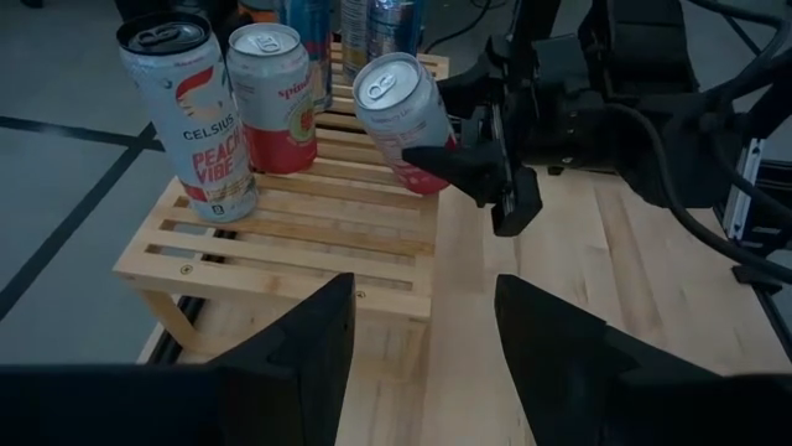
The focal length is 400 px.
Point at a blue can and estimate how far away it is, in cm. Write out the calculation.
Location: (394, 37)
Edges: (369, 30), (420, 30)
Apparent span = 420 - 369 = 51 px
True span ~ 4.9 cm
Distance from the camera = focal length * true span / apparent span = 400 * 4.9 / 51 = 38.4 cm
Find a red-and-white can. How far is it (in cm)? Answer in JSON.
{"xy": [267, 55], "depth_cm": 30.6}
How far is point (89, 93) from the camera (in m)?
2.107
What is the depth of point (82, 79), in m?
2.180
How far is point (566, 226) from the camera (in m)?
0.604
